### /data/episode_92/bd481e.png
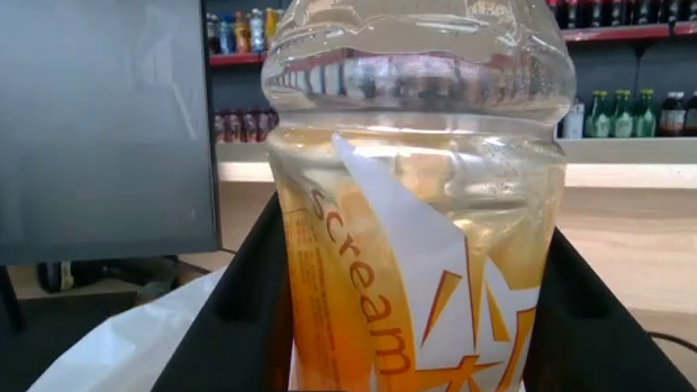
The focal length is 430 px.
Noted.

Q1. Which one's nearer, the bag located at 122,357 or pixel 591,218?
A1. the bag located at 122,357

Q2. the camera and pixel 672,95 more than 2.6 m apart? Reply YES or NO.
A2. NO

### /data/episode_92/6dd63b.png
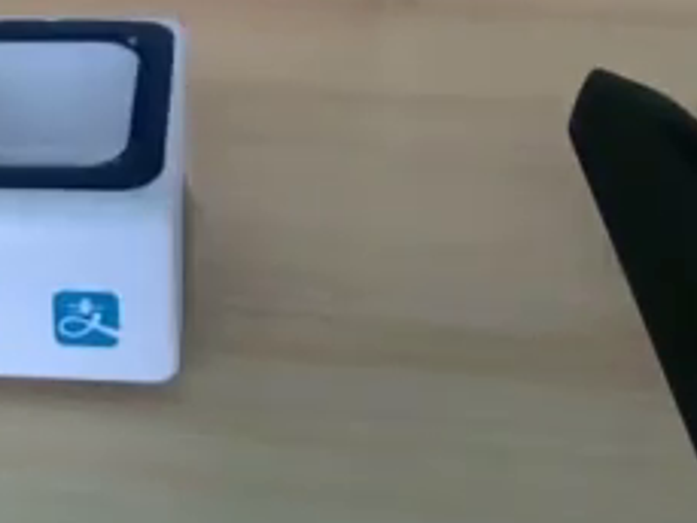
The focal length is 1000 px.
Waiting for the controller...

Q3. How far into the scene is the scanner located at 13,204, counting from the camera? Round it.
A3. 0.25 m

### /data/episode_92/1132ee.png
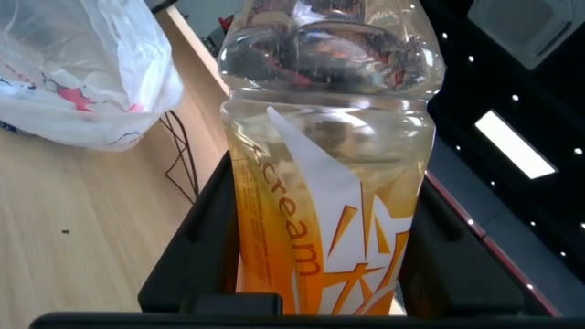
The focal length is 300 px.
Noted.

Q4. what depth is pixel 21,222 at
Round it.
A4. 0.22 m

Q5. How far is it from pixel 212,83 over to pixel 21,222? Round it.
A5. 0.46 m

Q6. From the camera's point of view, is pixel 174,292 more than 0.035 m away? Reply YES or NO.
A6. YES

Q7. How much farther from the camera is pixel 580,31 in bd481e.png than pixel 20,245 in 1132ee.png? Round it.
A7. 1.21 m

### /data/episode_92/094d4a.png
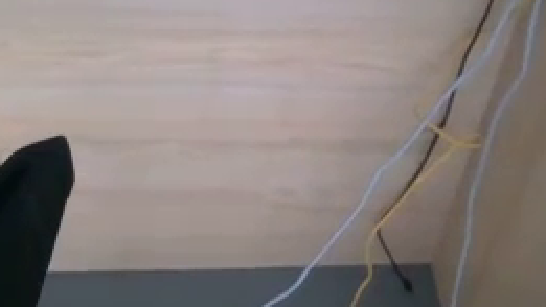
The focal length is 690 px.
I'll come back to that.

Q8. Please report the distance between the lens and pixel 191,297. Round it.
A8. 1.24 m

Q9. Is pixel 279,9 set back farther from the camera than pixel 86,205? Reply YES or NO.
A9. NO

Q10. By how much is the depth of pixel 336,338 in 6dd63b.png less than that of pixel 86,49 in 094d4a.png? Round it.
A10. 0.63 m

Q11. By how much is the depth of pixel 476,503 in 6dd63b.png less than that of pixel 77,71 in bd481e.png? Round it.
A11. 0.11 m

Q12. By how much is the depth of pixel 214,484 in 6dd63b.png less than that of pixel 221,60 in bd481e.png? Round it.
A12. 1.39 m

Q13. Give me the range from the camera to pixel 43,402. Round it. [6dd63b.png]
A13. 0.29 m

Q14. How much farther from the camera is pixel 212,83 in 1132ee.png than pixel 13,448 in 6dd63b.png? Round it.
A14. 0.35 m

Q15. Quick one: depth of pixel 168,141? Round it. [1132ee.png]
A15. 0.59 m

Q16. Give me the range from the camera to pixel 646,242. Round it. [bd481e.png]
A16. 0.41 m

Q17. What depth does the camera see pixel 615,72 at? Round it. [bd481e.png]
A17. 1.60 m

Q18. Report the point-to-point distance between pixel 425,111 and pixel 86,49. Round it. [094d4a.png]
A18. 0.49 m

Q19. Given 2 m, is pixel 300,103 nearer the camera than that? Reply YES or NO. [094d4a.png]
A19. YES

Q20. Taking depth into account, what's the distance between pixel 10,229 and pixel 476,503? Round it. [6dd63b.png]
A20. 0.14 m

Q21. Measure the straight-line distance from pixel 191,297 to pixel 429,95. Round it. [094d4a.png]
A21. 0.54 m

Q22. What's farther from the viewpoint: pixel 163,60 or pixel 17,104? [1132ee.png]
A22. pixel 163,60

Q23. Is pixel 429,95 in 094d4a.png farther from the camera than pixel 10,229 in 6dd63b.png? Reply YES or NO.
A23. YES

